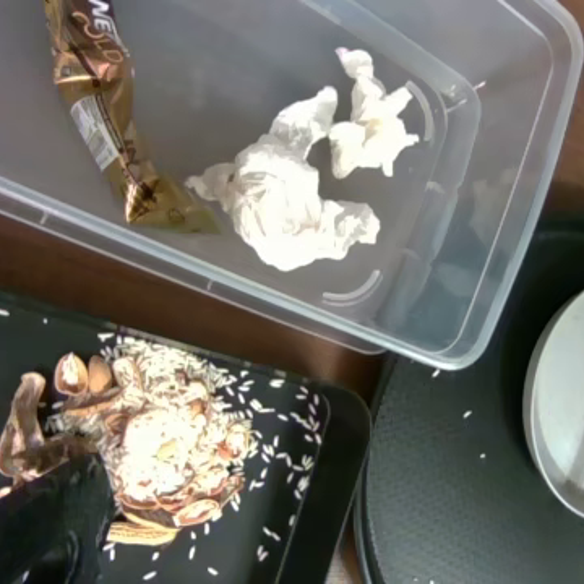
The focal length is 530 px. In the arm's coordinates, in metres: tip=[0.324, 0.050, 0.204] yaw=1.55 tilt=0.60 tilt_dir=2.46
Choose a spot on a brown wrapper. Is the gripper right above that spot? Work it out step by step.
Brown wrapper: at (90, 54)
Where the gripper would land: (218, 355)
Error right in the image ~ -0.063 m
Error up in the image ~ 0.141 m
Image right, in the arm's axes = (cos(yaw), sin(yaw)) = (cos(1.55), sin(1.55)) = (0.021, 1.000)
Image up, in the arm's axes = (-sin(yaw), cos(yaw)) = (-1.000, 0.021)
Move = error right * image right + error up * image up = -0.063 * (0.021, 1.000) + 0.141 * (-1.000, 0.021) = (-0.142, -0.060) m
Target = tip + move = (0.324, 0.050) + (-0.142, -0.060) = (0.182, -0.010) m
Length of the move = sqrt((-0.142)**2 + (-0.060)**2) = 0.154 m
Lined up (within 0.02 m)? 0.154 >= 0.02, so no
